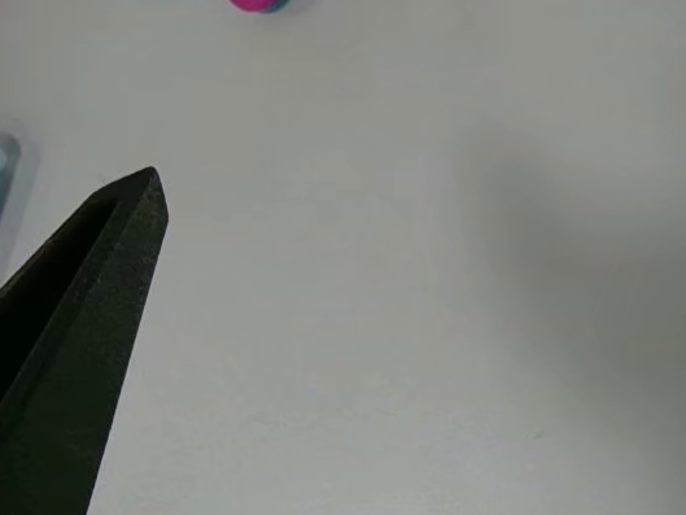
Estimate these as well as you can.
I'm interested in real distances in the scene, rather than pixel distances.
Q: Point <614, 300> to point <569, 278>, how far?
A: They're about 0.6 inches apart.
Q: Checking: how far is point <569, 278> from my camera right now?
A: It's 9.9 inches away.
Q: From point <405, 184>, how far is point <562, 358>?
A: Just about 2.9 inches.
